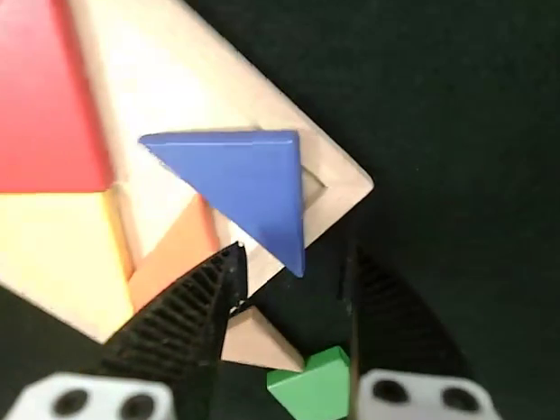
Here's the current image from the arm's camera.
Which object, the surface at x=431, y=152 or the surface at x=119, y=408, has more distance to the camera?
the surface at x=431, y=152

Which object, the surface at x=546, y=360 or the surface at x=245, y=135, has more distance to the camera?
the surface at x=546, y=360

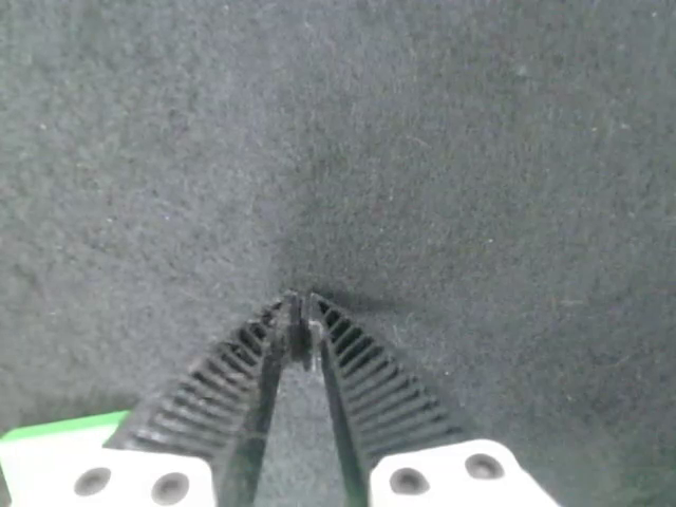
Which object, the surface at x=117, y=446 or the surface at x=21, y=287, has more distance to the camera?
the surface at x=21, y=287

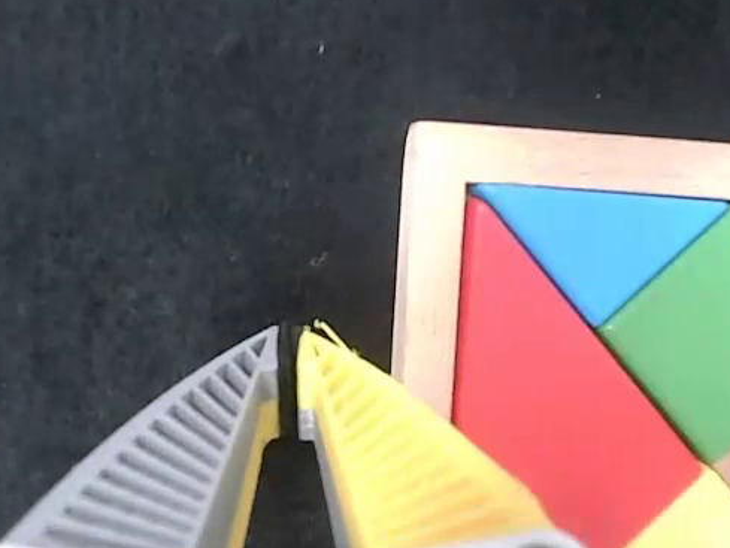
Which object, the surface at x=372, y=254 or the surface at x=369, y=490, has more distance to the camera?
the surface at x=372, y=254

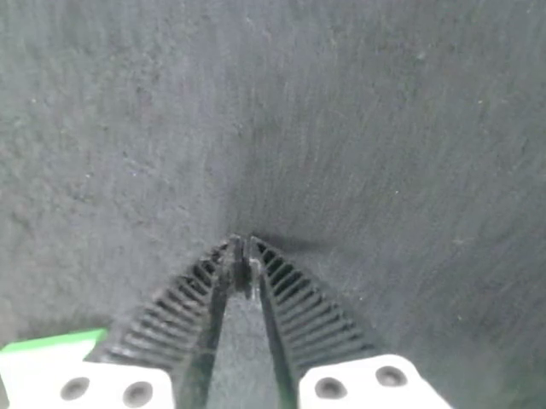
Which object, the surface at x=156, y=323 or the surface at x=455, y=222, has more distance to the camera?
the surface at x=455, y=222

